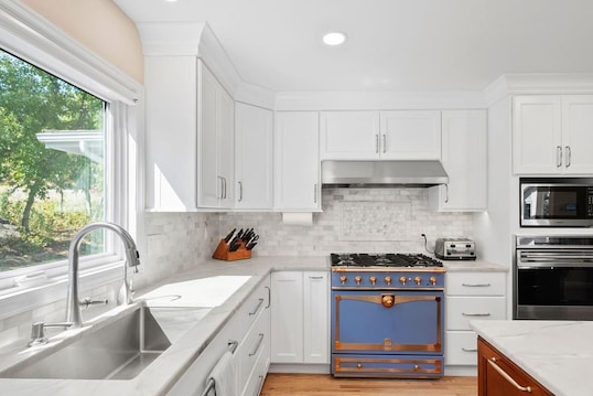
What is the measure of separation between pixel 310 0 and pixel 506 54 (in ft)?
4.87

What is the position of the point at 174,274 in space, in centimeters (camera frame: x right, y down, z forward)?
(-88, 56, 238)

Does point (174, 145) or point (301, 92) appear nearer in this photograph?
point (174, 145)

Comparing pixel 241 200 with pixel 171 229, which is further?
pixel 241 200

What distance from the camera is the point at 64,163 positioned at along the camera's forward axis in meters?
1.63

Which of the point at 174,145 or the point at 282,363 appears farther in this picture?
the point at 282,363

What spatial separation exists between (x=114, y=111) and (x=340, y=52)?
147 centimetres

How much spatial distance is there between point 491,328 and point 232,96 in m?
2.48

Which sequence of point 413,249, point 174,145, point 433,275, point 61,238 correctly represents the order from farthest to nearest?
point 413,249, point 433,275, point 174,145, point 61,238

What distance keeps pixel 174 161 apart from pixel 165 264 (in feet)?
2.41

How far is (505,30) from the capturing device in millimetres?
1940

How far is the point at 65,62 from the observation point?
149cm

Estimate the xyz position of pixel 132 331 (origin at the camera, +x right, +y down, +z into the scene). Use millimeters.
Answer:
(-752, 618, 1509)

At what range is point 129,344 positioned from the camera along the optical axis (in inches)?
57.7

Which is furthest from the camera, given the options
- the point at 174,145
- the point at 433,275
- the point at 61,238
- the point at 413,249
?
the point at 413,249

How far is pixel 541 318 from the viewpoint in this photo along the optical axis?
2.48 m

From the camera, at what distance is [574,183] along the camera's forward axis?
2.52 metres

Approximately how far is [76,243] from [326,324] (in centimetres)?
200

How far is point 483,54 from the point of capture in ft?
7.36

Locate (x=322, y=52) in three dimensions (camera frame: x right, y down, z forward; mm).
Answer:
(181, -987, 2256)

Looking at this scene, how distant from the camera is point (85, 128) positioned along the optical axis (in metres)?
1.78

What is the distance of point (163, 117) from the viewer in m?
2.07

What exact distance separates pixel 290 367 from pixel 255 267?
95 cm
